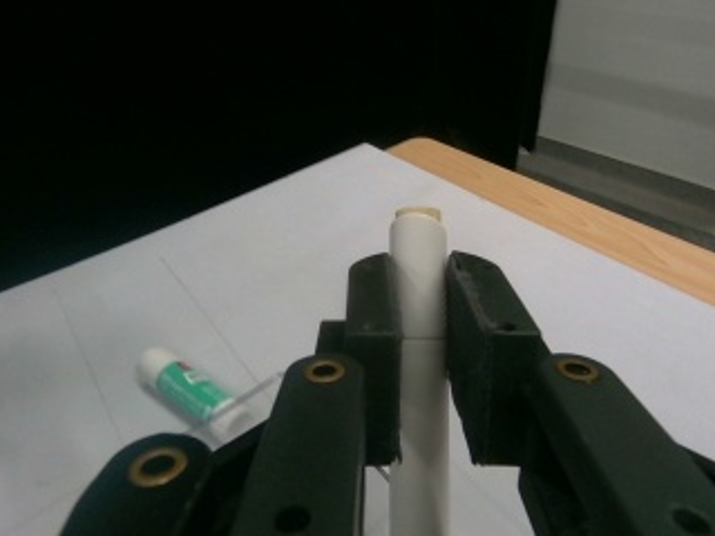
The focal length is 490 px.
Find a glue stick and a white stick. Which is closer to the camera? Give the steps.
Glue stick: at (177, 383), depth ~ 32.2 cm
White stick: at (414, 262), depth ~ 9.5 cm
Depths: 9.5 < 32.2
Closer to the camera: white stick
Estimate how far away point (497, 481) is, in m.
0.28
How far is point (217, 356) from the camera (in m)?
0.37
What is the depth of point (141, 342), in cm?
38.7
